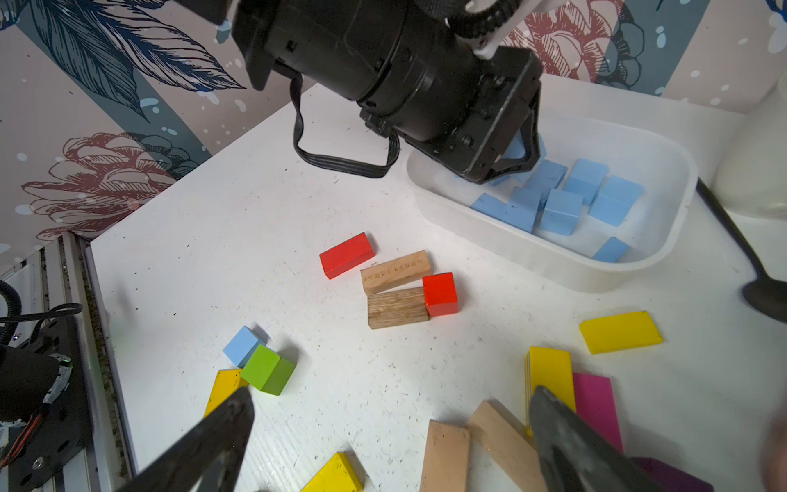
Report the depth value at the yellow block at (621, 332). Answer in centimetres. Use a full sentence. From the lens, the yellow block at (621, 332) is about 22.5 centimetres away.
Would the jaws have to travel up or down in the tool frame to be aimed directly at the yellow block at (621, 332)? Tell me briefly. It's down.
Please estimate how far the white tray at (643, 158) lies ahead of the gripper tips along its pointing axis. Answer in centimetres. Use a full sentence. Counting only the direction the gripper points, the white tray is ahead of the jaw tips by 21.7 centimetres.
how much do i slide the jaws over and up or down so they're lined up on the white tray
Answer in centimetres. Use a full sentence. The planar move that aligns the end effector with the white tray is 24.6 centimetres right and 3.6 centimetres up.
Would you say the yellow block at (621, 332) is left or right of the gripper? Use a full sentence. For alignment with the yellow block at (621, 332), the direction of travel is right.
